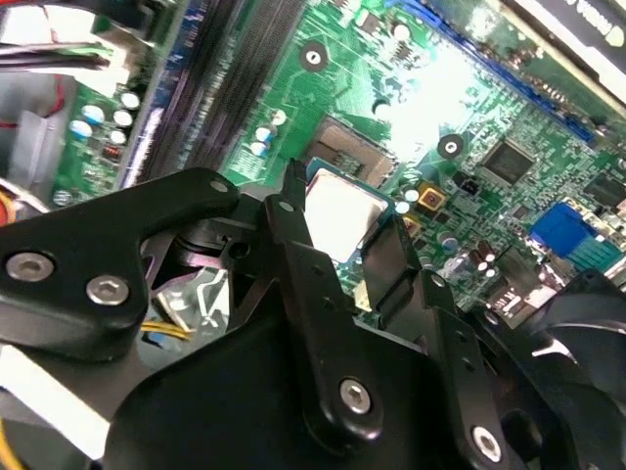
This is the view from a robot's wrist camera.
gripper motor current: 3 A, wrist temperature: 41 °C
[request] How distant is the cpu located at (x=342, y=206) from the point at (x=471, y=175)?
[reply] Approx. 3.1 inches.
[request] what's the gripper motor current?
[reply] The gripper motor current is 3 A.
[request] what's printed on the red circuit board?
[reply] The circuit board is green, not red.
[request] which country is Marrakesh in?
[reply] Morocco
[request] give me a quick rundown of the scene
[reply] A black robot gripper is working over a green computer motherboard, with a square metal-topped processor between its fingers. An empty-looking socket sits just beyond it, with long dark memory slots to the left. Blue connectors, capacitors and some loose wiring are visible around the edges.
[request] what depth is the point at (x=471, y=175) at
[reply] Approx. 7.4 inches.
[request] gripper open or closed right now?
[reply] Partly closed, gripping a chip.
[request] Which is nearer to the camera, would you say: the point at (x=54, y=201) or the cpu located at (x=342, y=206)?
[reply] The cpu located at (x=342, y=206).
